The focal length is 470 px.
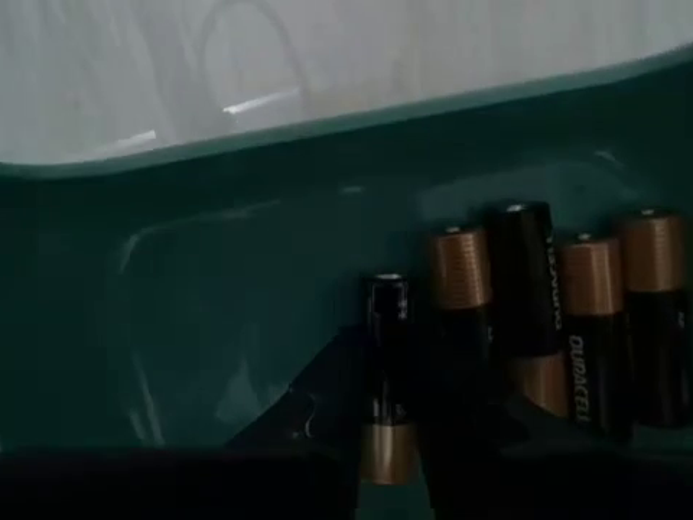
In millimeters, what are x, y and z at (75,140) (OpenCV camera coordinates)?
(-64, -28, 110)

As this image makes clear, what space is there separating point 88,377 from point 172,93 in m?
0.07

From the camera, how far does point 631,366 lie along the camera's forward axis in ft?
0.32

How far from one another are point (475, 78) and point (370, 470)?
0.09 m

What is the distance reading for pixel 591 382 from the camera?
0.10 meters

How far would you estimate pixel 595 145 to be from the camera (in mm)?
103

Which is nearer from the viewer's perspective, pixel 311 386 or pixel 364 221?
pixel 311 386

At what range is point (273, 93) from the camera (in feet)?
0.35

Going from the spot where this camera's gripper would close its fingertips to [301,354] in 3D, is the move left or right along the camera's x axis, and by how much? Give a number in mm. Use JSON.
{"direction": "left", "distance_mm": 20}

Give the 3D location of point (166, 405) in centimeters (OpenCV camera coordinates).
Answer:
(-4.3, 3.5, 11.2)

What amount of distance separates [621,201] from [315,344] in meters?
0.07

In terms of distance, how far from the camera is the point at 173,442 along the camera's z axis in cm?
11.3

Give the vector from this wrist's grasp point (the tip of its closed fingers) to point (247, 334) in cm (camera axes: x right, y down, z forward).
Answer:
(-3.3, -0.2, 0.1)

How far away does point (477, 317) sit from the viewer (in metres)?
0.10

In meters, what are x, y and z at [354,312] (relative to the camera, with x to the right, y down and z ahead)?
(0.002, 0.012, 0.108)

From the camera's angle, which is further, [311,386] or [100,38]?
[100,38]

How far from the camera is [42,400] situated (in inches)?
3.94

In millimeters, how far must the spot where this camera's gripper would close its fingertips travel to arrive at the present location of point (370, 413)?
19

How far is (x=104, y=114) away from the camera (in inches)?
4.29

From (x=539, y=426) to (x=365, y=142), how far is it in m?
0.07

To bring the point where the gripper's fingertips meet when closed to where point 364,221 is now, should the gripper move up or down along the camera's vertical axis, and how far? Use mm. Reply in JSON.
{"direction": "up", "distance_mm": 28}

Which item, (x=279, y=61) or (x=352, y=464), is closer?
(x=352, y=464)

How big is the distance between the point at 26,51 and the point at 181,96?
37 mm

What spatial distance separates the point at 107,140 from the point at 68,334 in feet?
0.15

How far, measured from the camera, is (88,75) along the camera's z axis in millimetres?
108
